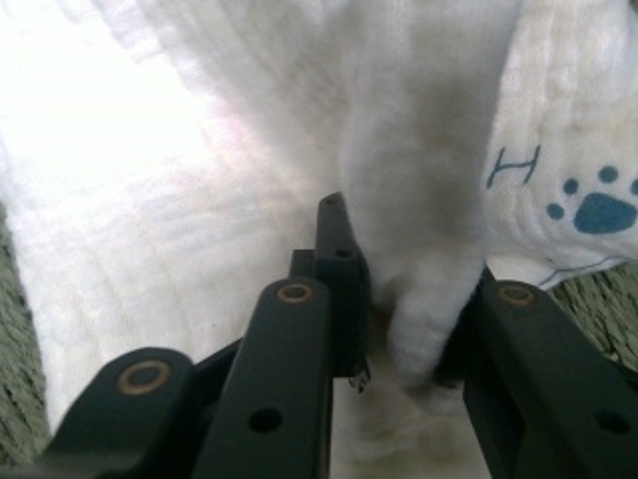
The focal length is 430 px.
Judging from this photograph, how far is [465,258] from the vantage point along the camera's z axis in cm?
8.0

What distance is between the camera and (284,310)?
0.244 ft

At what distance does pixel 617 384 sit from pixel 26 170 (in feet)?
0.475

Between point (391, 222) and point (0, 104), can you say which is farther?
point (0, 104)

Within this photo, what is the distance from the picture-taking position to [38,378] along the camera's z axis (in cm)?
13.6

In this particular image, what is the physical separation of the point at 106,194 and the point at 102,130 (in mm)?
18

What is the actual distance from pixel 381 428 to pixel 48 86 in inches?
4.89

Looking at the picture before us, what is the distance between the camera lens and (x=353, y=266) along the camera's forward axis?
0.281ft

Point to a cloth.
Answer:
(178, 180)

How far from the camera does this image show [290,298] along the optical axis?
0.257 feet

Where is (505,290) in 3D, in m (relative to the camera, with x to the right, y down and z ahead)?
(0.035, 0.010, 0.079)

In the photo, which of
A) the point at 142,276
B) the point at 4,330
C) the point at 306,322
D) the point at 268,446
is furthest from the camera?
the point at 4,330

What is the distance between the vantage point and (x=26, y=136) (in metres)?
0.124

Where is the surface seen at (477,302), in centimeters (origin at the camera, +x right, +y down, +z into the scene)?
(3.0, 1.2, 8.1)

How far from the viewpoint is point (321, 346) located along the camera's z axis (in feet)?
0.215

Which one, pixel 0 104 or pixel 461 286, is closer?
pixel 461 286

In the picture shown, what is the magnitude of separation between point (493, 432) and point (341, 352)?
3.1 cm

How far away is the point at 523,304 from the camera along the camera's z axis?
75mm
